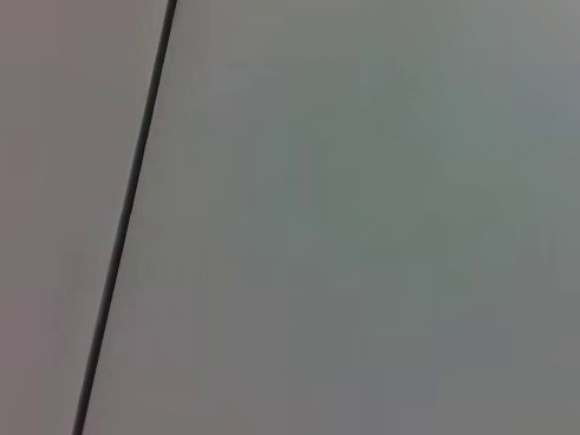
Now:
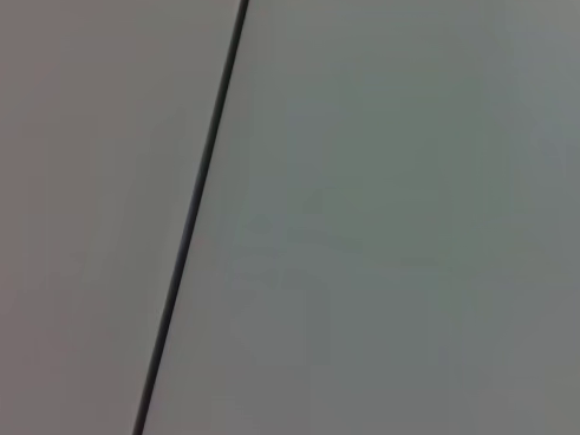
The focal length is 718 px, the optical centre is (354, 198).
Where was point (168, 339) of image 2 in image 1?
[87, 414]
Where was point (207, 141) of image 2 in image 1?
[122, 210]
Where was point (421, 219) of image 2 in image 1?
[339, 277]
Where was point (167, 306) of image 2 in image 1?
[85, 380]
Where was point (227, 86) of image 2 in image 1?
[142, 155]
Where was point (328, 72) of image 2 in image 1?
[243, 138]
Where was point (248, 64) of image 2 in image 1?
[163, 132]
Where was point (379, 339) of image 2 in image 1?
[303, 399]
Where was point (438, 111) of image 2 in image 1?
[352, 172]
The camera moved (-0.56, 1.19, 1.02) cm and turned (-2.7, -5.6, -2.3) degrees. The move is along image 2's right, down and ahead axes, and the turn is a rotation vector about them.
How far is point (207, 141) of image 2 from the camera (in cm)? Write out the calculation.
In image 1: (122, 210)
Lens distortion: small
Without the rotation = (122, 210) rotated by (2.7, 5.6, 2.3) degrees = (198, 169)
Disparity in y = 169 - 141 = 28 px
Pixels from centre = 169 - 198 = -29 px
Depth = (focal length × move down - pixels from centre × move ahead) / disparity = (718 × 1.19 - (-29) × 1.02) / 28 = (854.42 - (-29.58)) / 28 = 884 / 28 = 31.6 cm
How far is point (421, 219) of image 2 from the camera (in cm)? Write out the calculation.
In image 1: (339, 277)
Lens distortion: small
Without the rotation = (339, 277) rotated by (2.7, 5.6, 2.3) degrees = (407, 244)
Disparity in y = 244 - 219 = 25 px
Pixels from centre = 244 - 198 = 46 px
Depth = (focal length × move down - pixels from centre × move ahead) / disparity = (718 × 1.19 - 46 × 1.02) / 25 = (854.42 - 46.92) / 25 = 807.5 / 25 = 32.3 cm
